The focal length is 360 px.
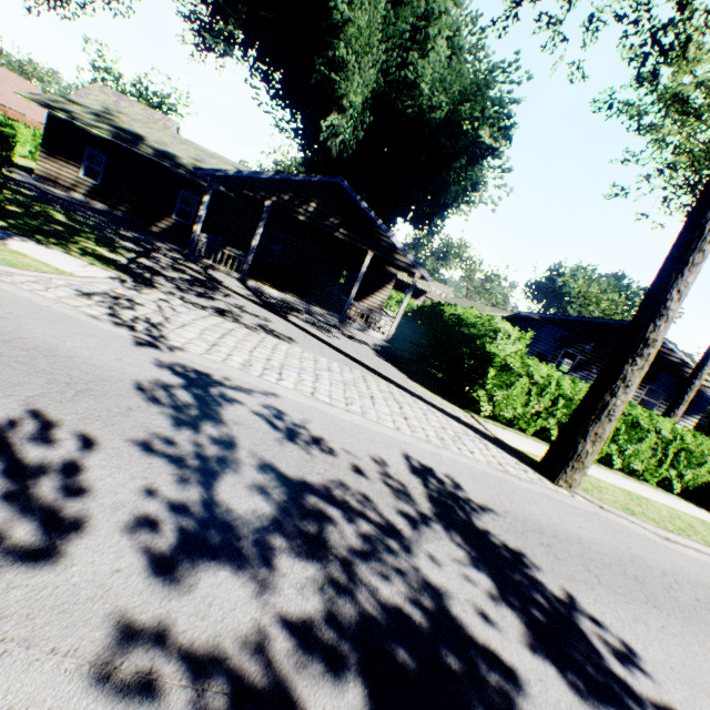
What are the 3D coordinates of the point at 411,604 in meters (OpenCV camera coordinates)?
(0.50, 2.21, 3.15)

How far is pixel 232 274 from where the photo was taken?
1619 centimetres

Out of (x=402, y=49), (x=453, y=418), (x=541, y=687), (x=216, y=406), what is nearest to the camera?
(x=541, y=687)

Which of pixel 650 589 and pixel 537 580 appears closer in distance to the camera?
pixel 537 580

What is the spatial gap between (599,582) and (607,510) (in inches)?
144

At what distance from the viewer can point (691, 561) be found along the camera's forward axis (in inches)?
280

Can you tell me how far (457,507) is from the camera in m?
5.09

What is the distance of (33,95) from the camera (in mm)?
17547

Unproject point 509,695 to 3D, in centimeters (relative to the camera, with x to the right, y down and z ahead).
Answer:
(119, 262, 273)

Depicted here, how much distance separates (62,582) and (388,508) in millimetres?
3139

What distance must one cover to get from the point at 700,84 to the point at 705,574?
1122 centimetres

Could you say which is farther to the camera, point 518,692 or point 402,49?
point 402,49

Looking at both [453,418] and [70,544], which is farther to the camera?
[453,418]

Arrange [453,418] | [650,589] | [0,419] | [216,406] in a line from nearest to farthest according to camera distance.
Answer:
[0,419], [216,406], [650,589], [453,418]

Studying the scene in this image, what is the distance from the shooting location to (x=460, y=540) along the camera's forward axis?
4.36 meters

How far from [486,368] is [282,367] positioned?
6.34 metres

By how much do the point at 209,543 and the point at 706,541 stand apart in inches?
447

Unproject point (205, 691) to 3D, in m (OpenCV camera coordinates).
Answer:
(-0.83, 1.88, 1.99)

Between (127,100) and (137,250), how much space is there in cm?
5242

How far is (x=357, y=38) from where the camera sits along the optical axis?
21.3m

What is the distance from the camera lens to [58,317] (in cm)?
536

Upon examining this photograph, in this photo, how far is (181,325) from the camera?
720 centimetres

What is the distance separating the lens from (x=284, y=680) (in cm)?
220
